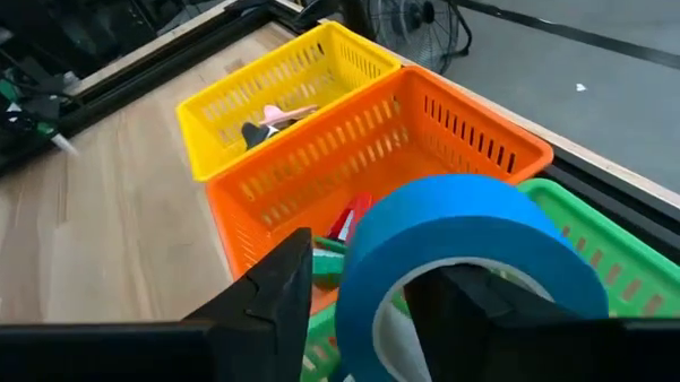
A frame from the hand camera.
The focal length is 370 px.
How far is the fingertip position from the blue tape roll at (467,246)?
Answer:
4.0 cm.
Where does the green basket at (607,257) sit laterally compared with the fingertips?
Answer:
Right by 9.4 cm.
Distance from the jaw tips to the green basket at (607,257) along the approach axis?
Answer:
2.1 cm.
